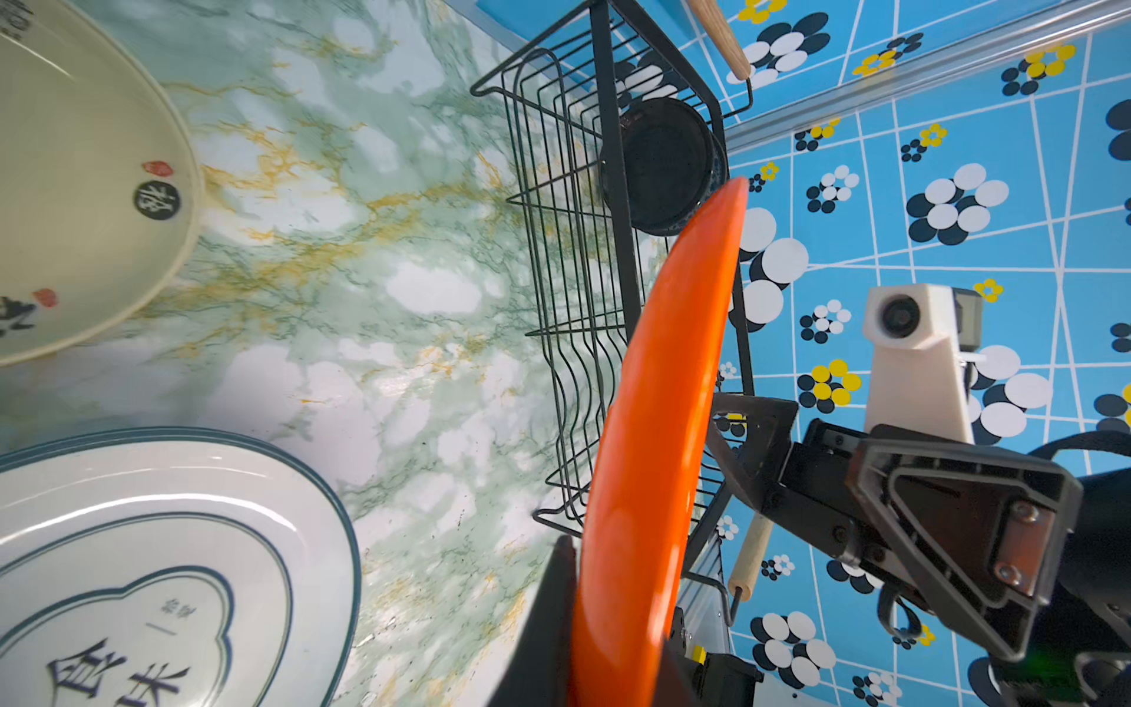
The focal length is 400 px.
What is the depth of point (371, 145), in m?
0.292
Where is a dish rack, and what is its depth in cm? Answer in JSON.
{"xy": [602, 62], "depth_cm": 28.1}
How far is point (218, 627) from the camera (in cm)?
18.4
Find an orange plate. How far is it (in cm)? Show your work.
Location: (618, 543)
Edge pixels: (604, 432), (702, 450)
Size in pixels = √((702 - 604)² + (450 - 432)²) = 100 px
True size ≈ 1.6 cm
Depth = focal length · true size / size in pixels = 400 · 1.6 / 100 = 6.4 cm
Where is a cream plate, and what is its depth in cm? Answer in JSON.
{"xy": [182, 570], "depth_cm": 17.6}
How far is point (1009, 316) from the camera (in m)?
0.572
